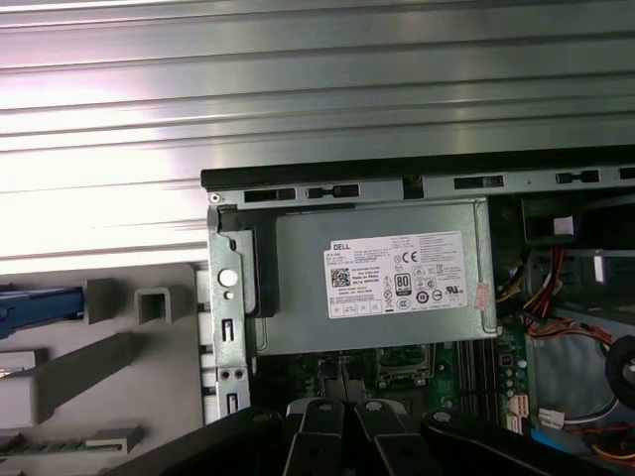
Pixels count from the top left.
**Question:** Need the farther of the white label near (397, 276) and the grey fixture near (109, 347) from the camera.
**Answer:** The grey fixture.

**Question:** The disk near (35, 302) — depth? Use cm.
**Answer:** 27.2 cm.

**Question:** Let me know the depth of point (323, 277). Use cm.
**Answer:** 21.5 cm.

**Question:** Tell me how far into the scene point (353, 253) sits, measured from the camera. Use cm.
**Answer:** 21.6 cm.

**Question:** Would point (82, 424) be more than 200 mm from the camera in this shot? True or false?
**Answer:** True.

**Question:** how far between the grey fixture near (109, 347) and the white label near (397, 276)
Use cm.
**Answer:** 25.3 cm.

